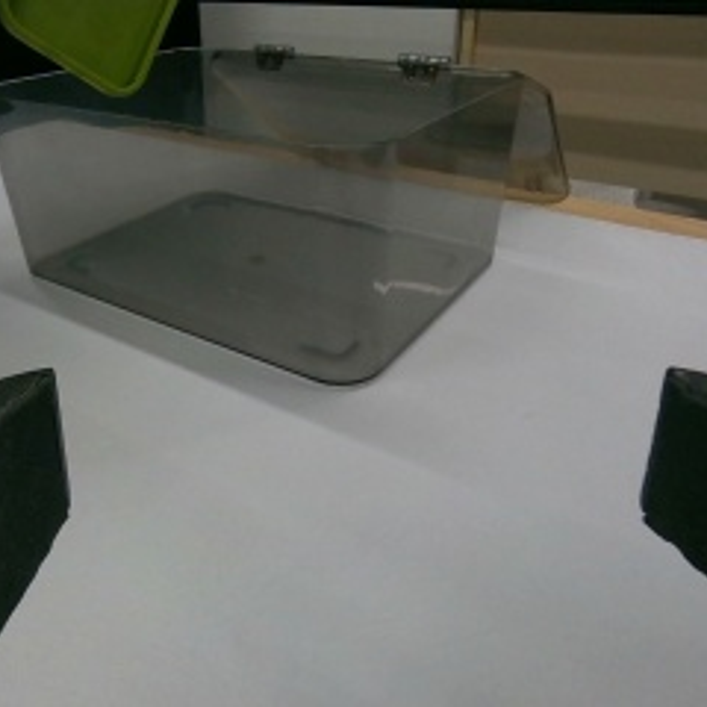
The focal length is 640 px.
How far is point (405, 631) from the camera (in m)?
0.17
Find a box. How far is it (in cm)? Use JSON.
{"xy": [260, 201], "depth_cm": 23.7}
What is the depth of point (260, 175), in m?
0.23
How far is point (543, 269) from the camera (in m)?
0.35
